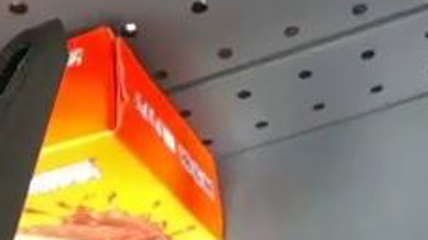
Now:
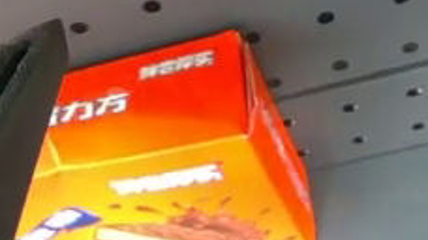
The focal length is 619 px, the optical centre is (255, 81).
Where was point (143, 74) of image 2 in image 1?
hidden
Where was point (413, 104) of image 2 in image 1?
[308, 85]
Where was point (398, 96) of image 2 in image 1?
[292, 79]
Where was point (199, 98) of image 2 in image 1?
[68, 97]
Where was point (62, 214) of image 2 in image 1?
out of view
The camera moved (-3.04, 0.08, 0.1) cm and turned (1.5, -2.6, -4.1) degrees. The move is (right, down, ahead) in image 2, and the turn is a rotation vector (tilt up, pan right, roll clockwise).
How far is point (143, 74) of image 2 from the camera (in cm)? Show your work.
Same point in image 1: hidden, so can't triangulate
Depth by eye ~ 19.2 cm
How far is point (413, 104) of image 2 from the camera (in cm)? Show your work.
Same point in image 1: (308, 85)
Lens distortion: small
Corrected for the turn = (308, 85) rotated by (-1.5, 2.6, 4.1) degrees = (335, 106)
Shift in x = 335 - 413 = -78 px
Pixels from centre = 335 - 255 = 80 px
Depth = (focal length * move right - pixels from centre * move ahead) / shift = (619 * (-3.04) - 80 * 0.1) / (-78) = (-1881.76 - 8) / (-78) = -1889.76 / (-78) = 24.2 cm
